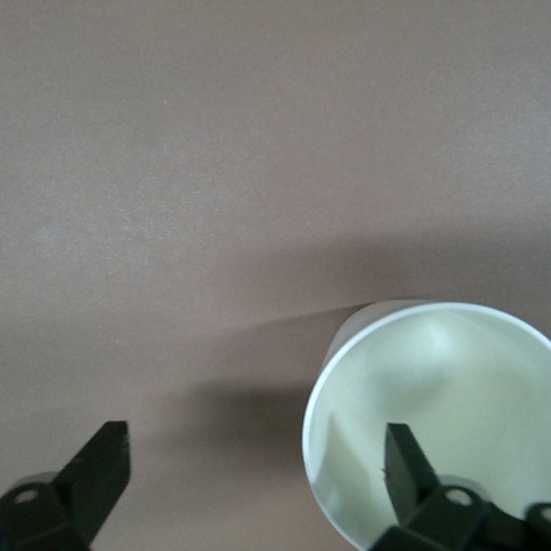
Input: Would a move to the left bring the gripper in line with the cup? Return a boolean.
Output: False
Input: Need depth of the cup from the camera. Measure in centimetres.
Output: 16.7 centimetres
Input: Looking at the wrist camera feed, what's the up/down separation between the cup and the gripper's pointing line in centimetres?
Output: Up: 1.5 centimetres
